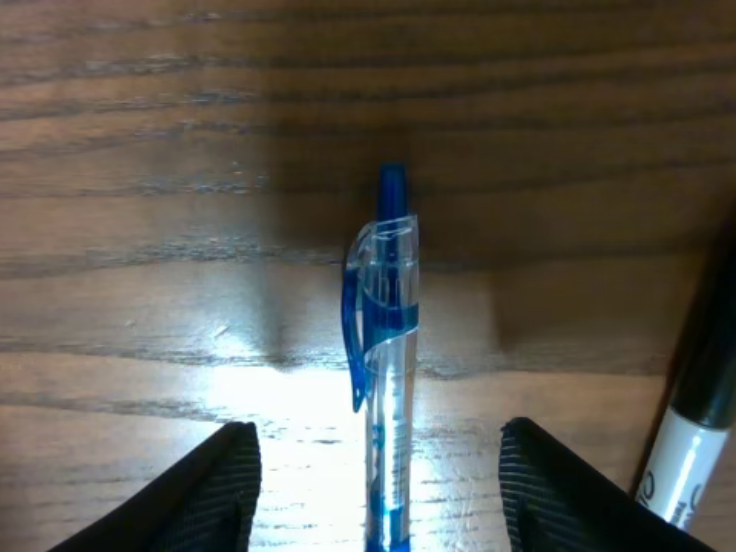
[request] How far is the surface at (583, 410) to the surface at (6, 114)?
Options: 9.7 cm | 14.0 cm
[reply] 14.0 cm
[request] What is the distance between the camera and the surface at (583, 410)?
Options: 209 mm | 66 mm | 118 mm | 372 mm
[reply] 118 mm
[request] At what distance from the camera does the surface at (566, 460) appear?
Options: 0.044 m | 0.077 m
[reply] 0.077 m
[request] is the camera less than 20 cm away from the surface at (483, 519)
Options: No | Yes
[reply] Yes
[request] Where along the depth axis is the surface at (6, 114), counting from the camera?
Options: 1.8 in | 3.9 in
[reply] 3.9 in
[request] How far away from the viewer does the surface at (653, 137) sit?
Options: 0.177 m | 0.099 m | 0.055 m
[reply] 0.099 m
